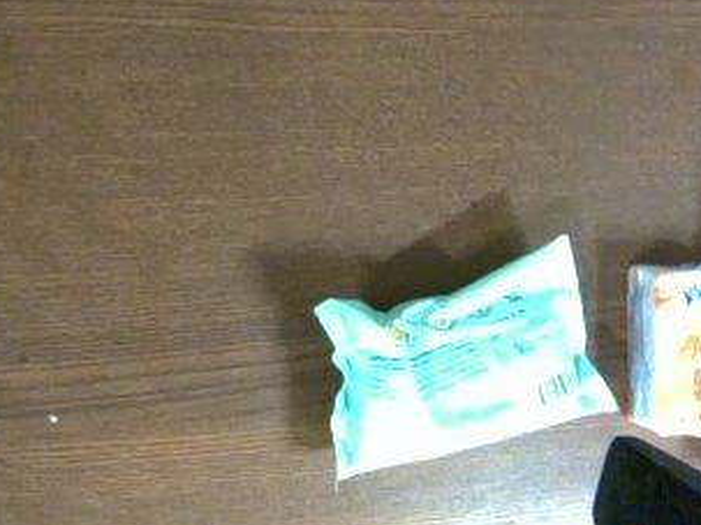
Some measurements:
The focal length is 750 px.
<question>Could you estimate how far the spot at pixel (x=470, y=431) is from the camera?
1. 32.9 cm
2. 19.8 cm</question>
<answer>1</answer>
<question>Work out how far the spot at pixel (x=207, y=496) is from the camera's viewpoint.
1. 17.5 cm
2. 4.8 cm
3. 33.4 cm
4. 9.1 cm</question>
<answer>3</answer>
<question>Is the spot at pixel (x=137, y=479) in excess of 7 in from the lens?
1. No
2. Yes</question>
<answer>2</answer>
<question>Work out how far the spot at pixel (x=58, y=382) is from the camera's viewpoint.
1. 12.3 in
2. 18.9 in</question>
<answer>1</answer>
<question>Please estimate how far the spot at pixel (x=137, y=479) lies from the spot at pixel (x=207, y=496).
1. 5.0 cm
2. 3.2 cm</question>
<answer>2</answer>
